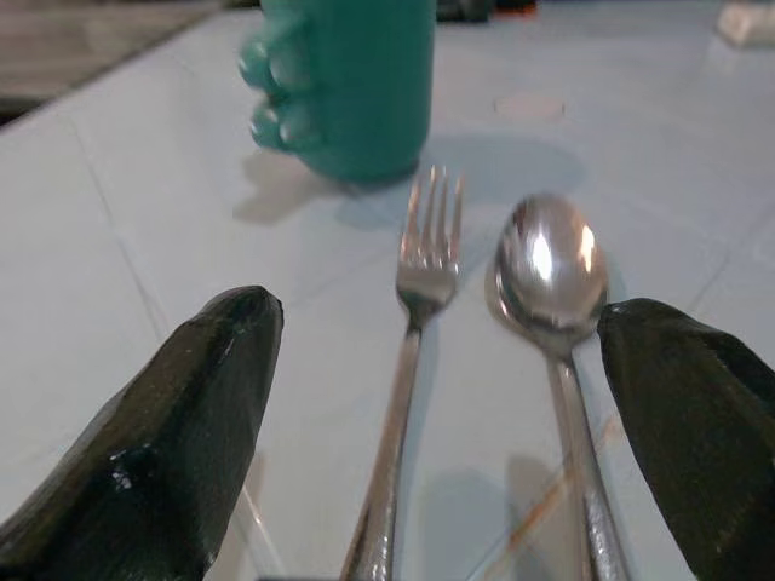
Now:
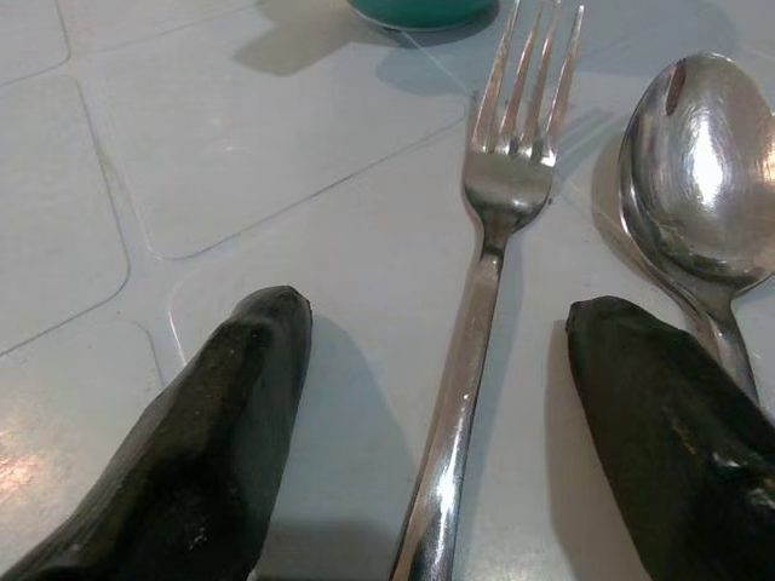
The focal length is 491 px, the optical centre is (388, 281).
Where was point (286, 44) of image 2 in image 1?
[268, 203]
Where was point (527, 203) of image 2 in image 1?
[438, 296]
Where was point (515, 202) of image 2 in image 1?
[430, 296]
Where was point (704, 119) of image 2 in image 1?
[540, 232]
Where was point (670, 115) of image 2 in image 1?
[521, 231]
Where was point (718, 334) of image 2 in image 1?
[561, 365]
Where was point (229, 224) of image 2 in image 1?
hidden
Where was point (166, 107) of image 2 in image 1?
[186, 254]
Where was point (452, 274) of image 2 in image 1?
[389, 345]
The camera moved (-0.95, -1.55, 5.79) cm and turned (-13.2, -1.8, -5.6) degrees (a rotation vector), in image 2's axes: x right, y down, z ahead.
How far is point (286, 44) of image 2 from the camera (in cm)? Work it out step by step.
Same point in image 1: (268, 203)
Lens distortion: small
With the camera's turn undone = (268, 203) rotated by (13.2, 1.8, 5.6) degrees = (291, 70)
Disparity in y = 70 − 44 = 26 px
Pixels from centre = 70 − 281 = -211 px
Depth = (focal length × move down − pixels from centre × move ahead) ÷ disparity = (491 × (-1.55) − (-211) × 5.79) ÷ 26 = (-761.05 − (-1221.69)) ÷ 26 = 460.64 ÷ 26 = 17.7 cm
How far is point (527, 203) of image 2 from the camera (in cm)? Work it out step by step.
Same point in image 1: (438, 296)
Lens distortion: small
With the camera's turn undone = (438, 296) rotated by (13.2, 1.8, 5.6) degrees = (459, 187)
Disparity in x = 459 − 527 = -68 px
Pixels from centre = 459 − 388 = 71 px
Depth = (focal length × move right − pixels from centre × move ahead) ÷ disparity = (491 × (-0.95) − 71 × 5.79) ÷ (-68) = (-466.45 − 411.09) ÷ (-68) = -877.54 ÷ (-68) = 12.9 cm
